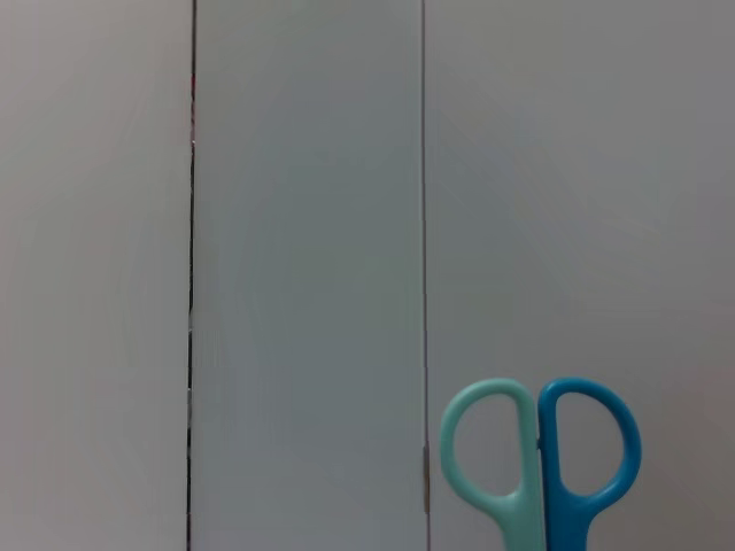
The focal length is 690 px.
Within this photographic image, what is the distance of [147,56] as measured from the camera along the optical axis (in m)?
0.798

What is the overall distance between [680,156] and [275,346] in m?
0.418

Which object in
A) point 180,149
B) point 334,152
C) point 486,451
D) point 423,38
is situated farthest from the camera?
point 180,149

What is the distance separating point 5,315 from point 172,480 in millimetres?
257

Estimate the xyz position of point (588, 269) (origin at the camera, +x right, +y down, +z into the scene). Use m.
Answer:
(0.125, -0.005, 0.410)

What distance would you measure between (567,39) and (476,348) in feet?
0.672

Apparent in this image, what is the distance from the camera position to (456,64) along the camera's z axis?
1.635ft

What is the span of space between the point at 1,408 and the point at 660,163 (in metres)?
0.638

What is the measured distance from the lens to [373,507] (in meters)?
0.555

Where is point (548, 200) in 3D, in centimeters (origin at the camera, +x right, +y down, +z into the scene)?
(10.7, -4.8, 43.3)

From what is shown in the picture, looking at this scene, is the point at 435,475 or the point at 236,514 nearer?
the point at 435,475

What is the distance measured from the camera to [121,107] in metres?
0.776

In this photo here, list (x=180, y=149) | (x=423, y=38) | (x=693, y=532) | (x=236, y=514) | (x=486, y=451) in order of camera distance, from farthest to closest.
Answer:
(x=180, y=149) → (x=236, y=514) → (x=423, y=38) → (x=486, y=451) → (x=693, y=532)

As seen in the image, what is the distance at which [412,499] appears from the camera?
0.520 meters

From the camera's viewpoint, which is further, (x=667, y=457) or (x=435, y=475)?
(x=435, y=475)

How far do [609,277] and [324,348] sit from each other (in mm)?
283

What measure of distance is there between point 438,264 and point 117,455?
0.460 m

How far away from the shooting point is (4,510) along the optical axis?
68.9cm

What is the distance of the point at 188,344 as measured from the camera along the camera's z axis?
814 millimetres

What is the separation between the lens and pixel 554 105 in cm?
43.2

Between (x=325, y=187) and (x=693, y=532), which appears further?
(x=325, y=187)

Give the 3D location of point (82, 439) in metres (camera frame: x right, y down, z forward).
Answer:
(-0.308, 0.171, 0.737)

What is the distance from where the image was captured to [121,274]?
769 mm
